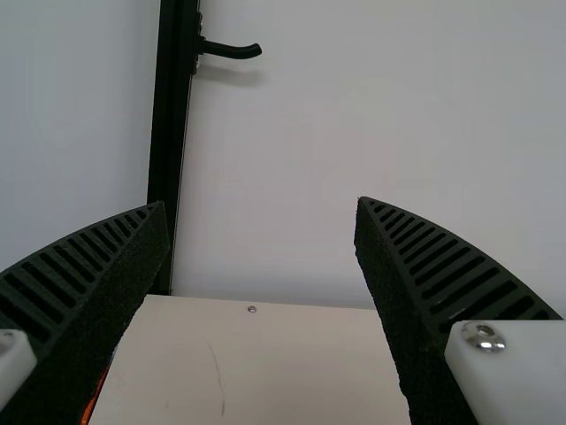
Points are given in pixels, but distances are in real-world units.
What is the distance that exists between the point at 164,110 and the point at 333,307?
1.343ft

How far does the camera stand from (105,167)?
1.719ft

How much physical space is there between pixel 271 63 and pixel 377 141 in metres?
0.21

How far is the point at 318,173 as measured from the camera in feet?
1.89

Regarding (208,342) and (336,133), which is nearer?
(208,342)

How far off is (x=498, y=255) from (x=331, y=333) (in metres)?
0.38

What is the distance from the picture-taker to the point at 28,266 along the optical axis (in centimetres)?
8.9

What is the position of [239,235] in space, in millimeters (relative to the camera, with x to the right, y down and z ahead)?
(-74, 49, 583)

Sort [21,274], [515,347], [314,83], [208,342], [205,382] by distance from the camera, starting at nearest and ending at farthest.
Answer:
[515,347] < [21,274] < [205,382] < [208,342] < [314,83]

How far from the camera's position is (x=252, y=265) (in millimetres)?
600

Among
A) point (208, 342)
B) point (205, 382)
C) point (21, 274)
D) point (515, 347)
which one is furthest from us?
point (208, 342)

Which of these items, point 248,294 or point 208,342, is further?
point 248,294

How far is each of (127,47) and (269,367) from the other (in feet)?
1.57

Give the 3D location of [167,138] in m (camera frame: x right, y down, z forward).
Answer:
(-0.168, -0.099, 0.501)

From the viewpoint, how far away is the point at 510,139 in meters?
0.60

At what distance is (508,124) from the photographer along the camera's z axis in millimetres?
596

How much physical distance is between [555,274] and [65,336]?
0.87 meters

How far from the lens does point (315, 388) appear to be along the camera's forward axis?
0.42m

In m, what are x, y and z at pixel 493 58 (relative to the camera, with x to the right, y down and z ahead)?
(0.347, -0.245, 0.564)

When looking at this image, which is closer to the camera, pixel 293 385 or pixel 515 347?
pixel 515 347

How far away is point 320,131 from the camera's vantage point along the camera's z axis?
0.56 metres

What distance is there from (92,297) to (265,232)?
50.3cm

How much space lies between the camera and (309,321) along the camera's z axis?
53.7 centimetres
